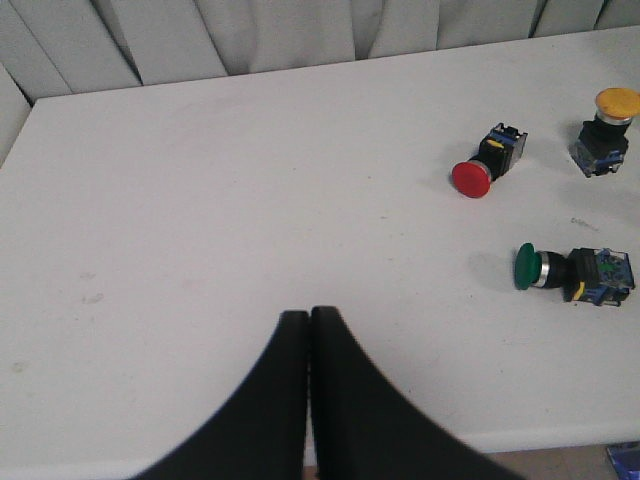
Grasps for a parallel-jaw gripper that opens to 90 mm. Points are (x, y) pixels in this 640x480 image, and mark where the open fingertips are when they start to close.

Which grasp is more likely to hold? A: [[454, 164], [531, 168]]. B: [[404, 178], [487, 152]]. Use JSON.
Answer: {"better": "A", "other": "finger_hits_object"}

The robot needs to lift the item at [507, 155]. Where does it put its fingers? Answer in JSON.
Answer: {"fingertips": [[467, 157], [515, 178]]}

